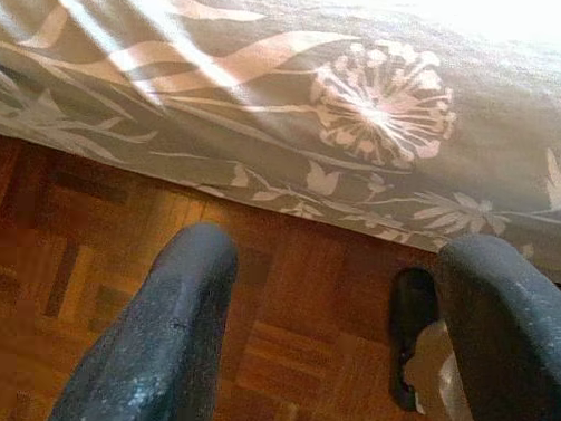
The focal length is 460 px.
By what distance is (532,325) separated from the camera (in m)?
0.064

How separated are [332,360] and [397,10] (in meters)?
0.528

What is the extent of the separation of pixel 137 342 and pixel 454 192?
0.275 meters

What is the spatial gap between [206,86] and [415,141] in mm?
135

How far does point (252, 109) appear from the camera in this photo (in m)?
0.290

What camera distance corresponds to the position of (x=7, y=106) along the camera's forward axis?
377 mm

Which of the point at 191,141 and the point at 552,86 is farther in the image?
the point at 191,141

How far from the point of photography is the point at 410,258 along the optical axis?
2.130 feet

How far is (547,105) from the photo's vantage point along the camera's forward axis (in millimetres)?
241

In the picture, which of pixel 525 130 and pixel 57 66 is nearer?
pixel 525 130

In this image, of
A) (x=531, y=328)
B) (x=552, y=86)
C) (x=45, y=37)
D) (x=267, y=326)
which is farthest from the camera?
(x=267, y=326)

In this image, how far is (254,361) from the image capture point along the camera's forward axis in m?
0.676

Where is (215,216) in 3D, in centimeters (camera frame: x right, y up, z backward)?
(-10.1, -0.9, -69.9)

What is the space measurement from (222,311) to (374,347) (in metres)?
0.613

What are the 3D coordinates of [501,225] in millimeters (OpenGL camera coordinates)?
(163, -11, -324)

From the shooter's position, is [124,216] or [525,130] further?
[124,216]

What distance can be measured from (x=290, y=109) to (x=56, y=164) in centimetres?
59.6

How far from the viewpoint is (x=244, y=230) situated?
691mm

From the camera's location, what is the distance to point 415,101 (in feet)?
0.851

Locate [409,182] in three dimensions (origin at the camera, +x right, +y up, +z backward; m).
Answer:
(0.088, 0.019, -0.306)

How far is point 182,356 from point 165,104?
267 mm

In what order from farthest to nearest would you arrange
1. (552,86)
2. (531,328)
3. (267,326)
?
(267,326) > (552,86) > (531,328)

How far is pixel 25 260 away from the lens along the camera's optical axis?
0.747 m
